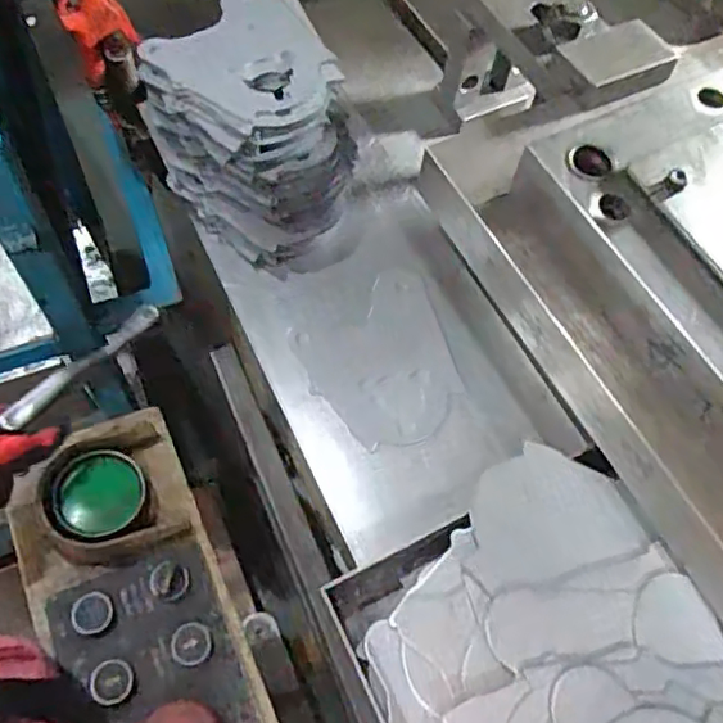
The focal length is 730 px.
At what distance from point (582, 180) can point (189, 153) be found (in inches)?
12.61

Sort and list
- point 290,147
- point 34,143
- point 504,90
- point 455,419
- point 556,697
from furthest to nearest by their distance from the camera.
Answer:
point 34,143, point 504,90, point 455,419, point 290,147, point 556,697

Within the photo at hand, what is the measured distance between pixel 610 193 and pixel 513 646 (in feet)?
0.909

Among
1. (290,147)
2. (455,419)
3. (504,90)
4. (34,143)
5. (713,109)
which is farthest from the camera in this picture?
(34,143)

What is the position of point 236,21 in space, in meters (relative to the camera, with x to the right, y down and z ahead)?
(-0.100, -0.274, 0.563)

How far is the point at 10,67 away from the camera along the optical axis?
1396 millimetres

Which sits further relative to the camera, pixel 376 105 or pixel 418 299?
pixel 376 105

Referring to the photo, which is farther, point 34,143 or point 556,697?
point 34,143

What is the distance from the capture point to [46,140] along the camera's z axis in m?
1.520

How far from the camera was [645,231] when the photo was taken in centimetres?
44.1

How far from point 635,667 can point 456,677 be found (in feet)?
0.332

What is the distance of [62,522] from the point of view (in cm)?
59.1

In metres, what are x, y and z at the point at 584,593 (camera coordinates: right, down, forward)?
(0.133, 0.137, 0.460)

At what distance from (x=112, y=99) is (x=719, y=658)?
0.746 meters

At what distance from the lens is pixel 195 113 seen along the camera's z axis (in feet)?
1.747

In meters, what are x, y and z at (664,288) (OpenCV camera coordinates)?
(0.174, -0.043, 0.426)

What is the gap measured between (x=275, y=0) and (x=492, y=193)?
0.256m

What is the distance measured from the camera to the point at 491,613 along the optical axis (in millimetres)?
464

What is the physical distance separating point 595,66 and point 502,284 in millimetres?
193

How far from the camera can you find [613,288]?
449mm

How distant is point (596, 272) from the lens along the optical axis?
45.7 cm

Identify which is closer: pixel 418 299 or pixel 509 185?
pixel 509 185

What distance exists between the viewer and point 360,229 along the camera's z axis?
25.98 inches
